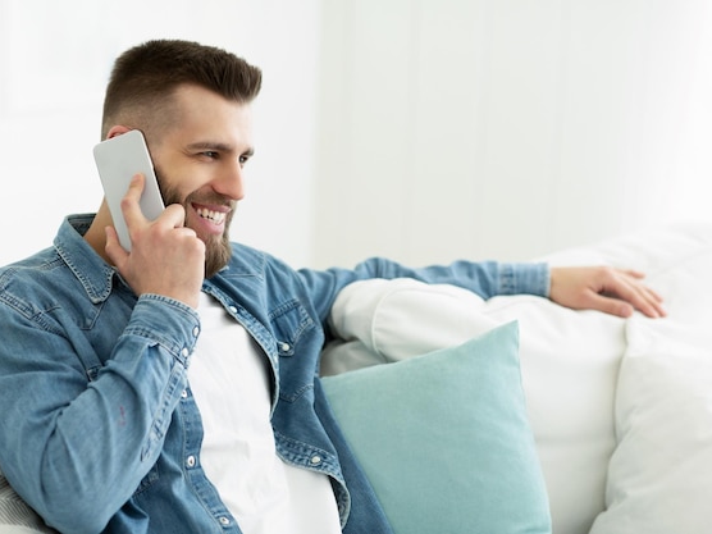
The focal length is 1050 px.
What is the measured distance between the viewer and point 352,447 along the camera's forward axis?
181 centimetres

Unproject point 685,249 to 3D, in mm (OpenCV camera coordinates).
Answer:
(721, -39, 2286)

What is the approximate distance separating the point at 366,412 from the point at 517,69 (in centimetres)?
209

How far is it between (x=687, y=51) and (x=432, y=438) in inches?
82.5

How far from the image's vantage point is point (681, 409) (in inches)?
73.2

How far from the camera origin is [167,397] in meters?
1.46

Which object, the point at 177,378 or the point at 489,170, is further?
the point at 489,170

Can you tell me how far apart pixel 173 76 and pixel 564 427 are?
944 mm

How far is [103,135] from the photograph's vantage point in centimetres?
175

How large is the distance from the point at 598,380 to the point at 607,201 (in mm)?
1719

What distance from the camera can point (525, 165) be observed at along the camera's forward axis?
3.67 meters

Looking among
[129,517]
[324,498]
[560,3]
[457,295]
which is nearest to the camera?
[129,517]

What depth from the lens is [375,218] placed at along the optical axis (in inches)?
152

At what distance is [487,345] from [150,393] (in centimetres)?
69

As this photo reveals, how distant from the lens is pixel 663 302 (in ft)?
7.26

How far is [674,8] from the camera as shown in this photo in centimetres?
336

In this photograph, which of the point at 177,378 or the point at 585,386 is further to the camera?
the point at 585,386

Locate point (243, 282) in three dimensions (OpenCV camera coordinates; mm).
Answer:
(-198, 27, 1849)

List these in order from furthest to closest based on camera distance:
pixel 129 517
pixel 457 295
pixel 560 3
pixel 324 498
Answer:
pixel 560 3 → pixel 457 295 → pixel 324 498 → pixel 129 517

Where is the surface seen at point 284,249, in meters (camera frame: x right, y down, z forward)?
(-0.25, -0.06, 3.75)

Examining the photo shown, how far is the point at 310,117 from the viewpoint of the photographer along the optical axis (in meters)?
3.83

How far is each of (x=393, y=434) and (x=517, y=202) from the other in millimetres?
2049

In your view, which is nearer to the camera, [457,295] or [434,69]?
[457,295]
